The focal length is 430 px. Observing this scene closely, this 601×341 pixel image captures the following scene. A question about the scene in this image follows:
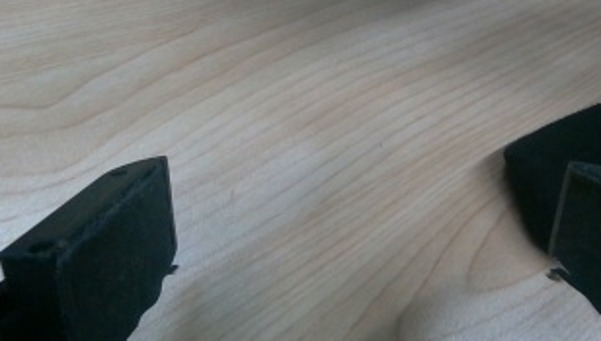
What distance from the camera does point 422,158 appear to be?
0.485ft

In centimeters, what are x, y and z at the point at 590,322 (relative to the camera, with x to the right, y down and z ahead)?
(8.8, 4.6, 12.4)

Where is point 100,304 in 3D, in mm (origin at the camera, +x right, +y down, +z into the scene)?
(-31, 21, 69)

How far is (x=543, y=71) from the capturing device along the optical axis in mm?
183

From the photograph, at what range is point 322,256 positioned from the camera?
0.125m

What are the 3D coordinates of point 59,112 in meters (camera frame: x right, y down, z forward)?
(-0.077, -0.019, 0.139)

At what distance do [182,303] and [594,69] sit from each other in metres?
0.202

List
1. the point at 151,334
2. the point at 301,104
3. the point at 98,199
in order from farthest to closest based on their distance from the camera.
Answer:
the point at 301,104 > the point at 151,334 > the point at 98,199

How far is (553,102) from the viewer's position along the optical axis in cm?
17.3

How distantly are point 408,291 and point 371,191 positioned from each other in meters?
0.033

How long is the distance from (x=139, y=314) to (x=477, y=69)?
16.0 cm

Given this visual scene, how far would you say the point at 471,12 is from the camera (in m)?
0.198

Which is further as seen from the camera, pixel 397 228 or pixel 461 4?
pixel 461 4

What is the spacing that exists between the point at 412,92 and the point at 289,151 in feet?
0.190

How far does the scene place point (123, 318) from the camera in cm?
7.6

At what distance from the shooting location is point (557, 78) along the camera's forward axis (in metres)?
0.181

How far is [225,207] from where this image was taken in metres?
0.129

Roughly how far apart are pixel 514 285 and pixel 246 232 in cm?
8.3

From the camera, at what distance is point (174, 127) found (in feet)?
0.463

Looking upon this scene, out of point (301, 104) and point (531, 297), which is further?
point (301, 104)

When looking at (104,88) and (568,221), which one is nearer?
(568,221)

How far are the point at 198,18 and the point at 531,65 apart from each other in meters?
0.146

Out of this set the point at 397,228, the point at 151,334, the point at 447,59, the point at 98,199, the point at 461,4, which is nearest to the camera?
the point at 98,199
